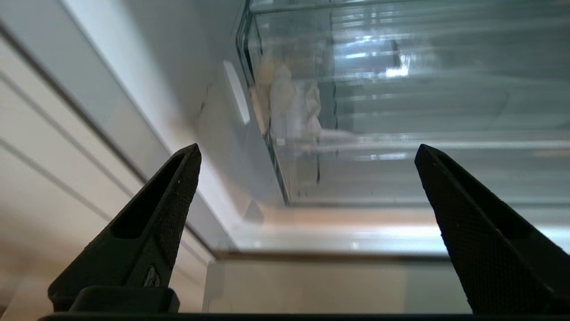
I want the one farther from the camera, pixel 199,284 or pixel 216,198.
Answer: pixel 199,284
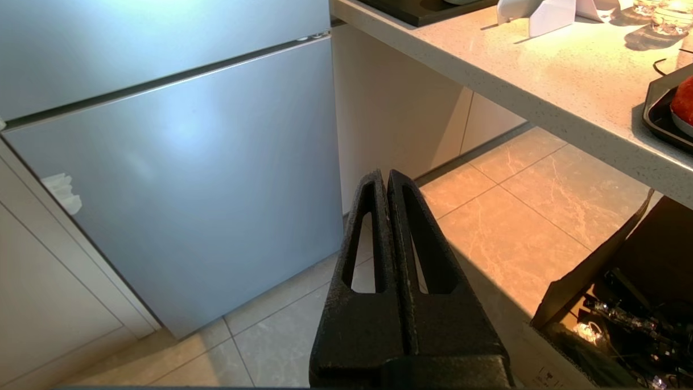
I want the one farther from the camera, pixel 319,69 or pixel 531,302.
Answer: pixel 531,302
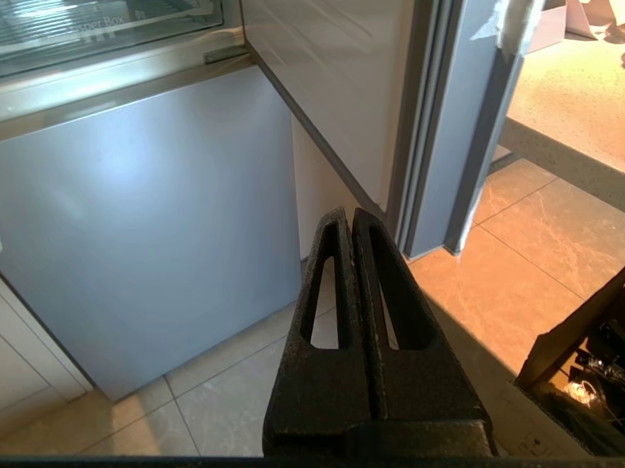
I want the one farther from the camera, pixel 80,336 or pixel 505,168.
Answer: pixel 505,168
